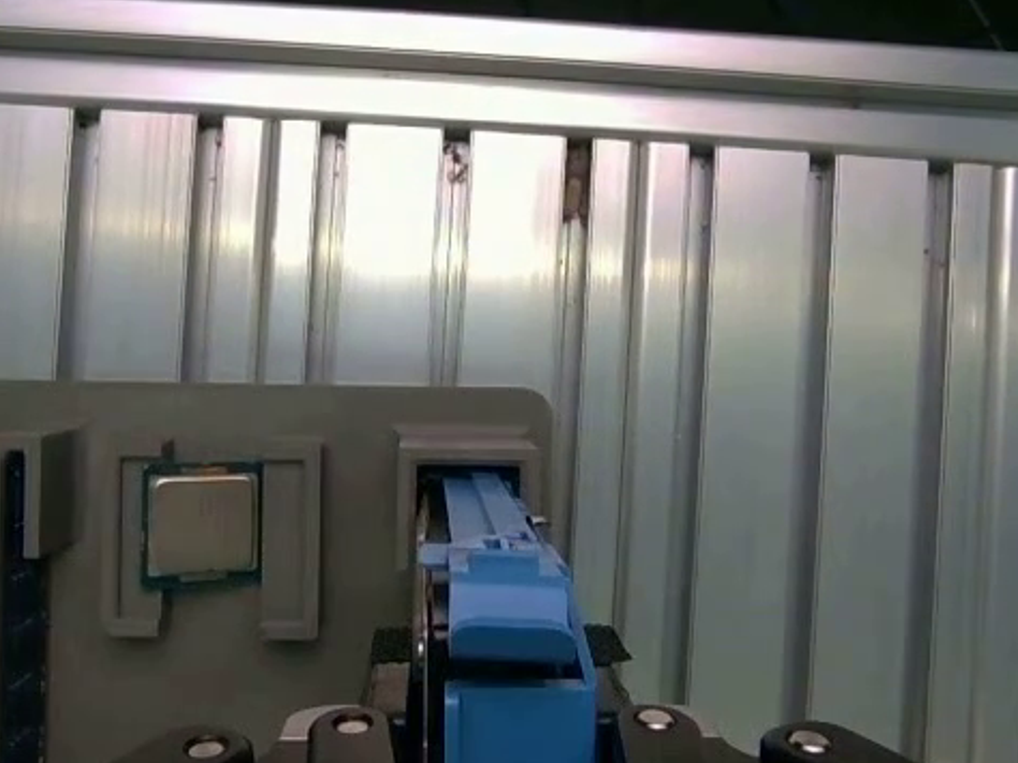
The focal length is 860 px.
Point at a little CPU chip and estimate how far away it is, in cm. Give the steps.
Position in the image: (198, 508)
Edges: (144, 526), (258, 526)
Span in pixels = 258 - 144 = 114 px
Actual span: about 3.3 cm
Depth = focal length * actual span / span in pixels = 860 * 3.3 / 114 = 24.9 cm
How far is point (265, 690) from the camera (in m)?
0.262
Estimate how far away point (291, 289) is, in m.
0.275
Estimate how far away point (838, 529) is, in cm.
27.7
